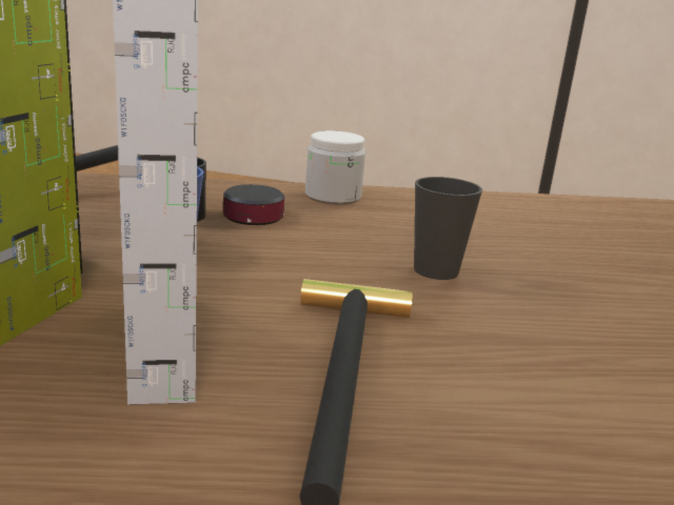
A string stretched from the jar seen at <335, 167> to the cup seen at <442, 224> would measure 285 mm.
The hammer seen at <341, 379> has a depth from the camera of 529 mm.
From where the picture was taken, the can seen at <253, 204> is about 902 mm away.
